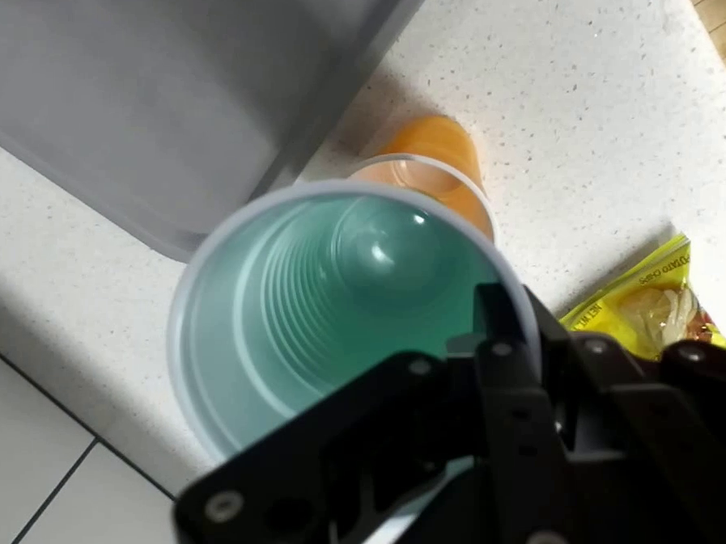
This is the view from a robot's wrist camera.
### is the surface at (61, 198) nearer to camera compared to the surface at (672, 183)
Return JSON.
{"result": false}

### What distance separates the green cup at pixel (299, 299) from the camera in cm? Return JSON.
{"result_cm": 21.1}

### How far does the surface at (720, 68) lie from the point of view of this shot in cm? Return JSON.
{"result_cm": 32.6}

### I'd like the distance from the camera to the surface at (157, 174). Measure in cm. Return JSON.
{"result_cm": 44.2}

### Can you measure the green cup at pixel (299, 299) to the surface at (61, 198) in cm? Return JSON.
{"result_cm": 34.6}

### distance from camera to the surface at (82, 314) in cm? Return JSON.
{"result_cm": 53.2}

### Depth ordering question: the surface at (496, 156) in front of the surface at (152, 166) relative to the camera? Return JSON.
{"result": true}

